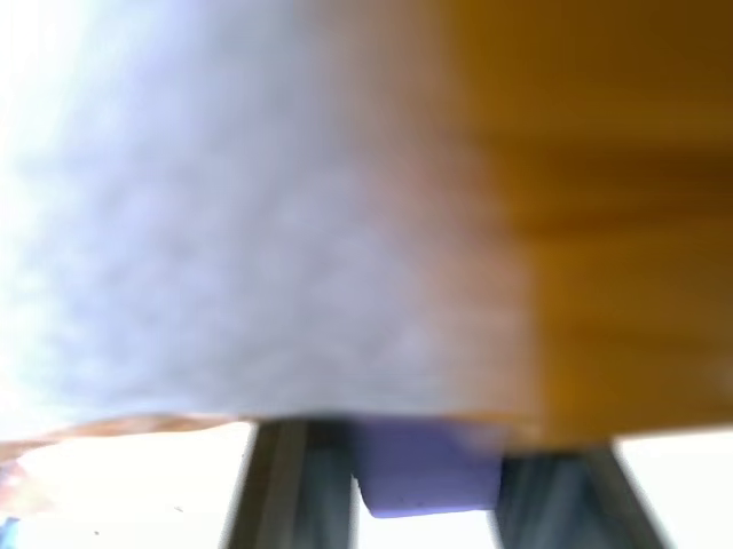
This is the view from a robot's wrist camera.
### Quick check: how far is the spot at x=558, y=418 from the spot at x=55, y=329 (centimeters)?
8.4

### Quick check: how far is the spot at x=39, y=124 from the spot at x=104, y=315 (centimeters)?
3.2

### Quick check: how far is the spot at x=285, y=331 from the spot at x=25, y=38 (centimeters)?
5.6

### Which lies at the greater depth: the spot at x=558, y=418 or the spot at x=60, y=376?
spot at x=60, y=376

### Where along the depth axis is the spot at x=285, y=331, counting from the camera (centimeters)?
6.8

